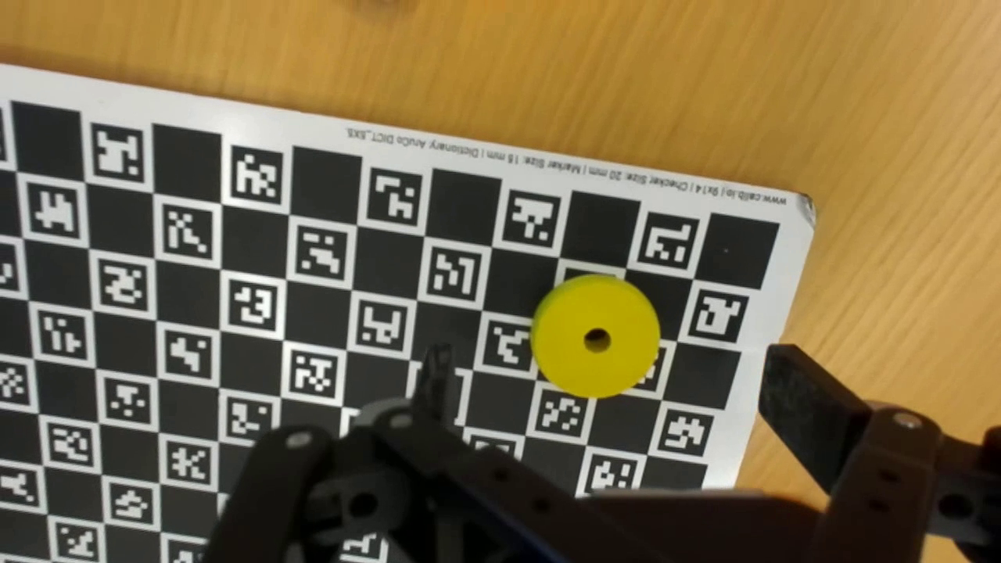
Test: the yellow circle width greater than 2 inches?
=> No.
In this picture, how far from the camera is the yellow circle (inches)?
=> Around 6.4 inches.
how far away is the checkered board at <252, 247> from the yellow circle at <596, 327>
I need it in inches.
=> They're about 4.1 inches apart.
